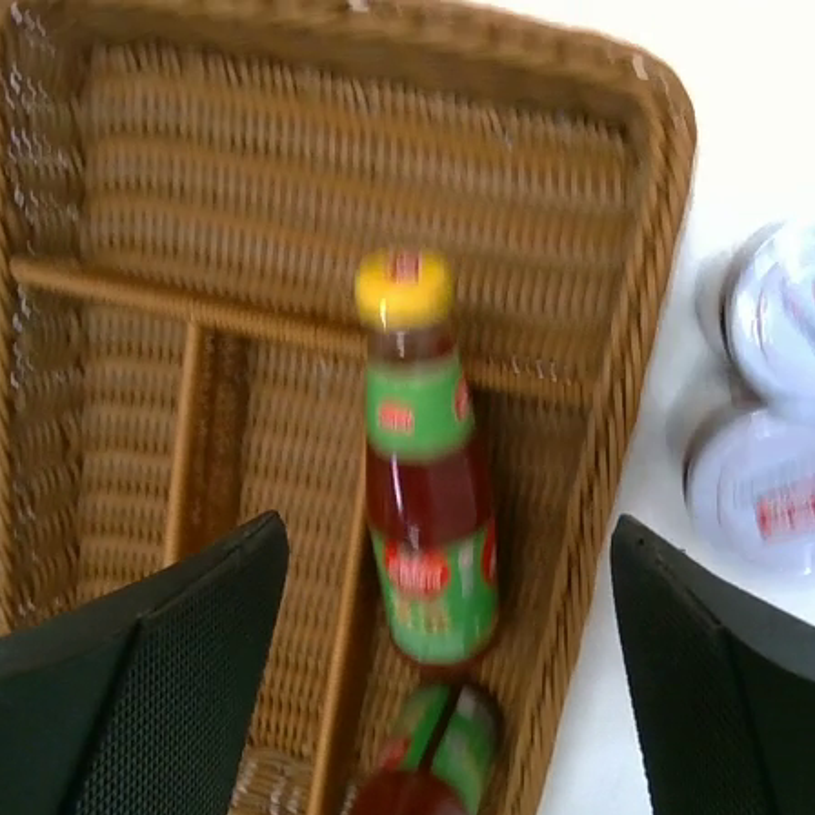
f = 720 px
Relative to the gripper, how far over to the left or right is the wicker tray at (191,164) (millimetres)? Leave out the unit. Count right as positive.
-130

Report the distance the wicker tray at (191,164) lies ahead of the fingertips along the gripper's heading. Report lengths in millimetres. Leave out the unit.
233

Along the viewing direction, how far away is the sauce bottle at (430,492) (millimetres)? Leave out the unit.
270

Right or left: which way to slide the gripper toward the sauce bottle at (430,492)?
left

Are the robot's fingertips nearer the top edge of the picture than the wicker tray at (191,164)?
no

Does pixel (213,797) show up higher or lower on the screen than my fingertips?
lower

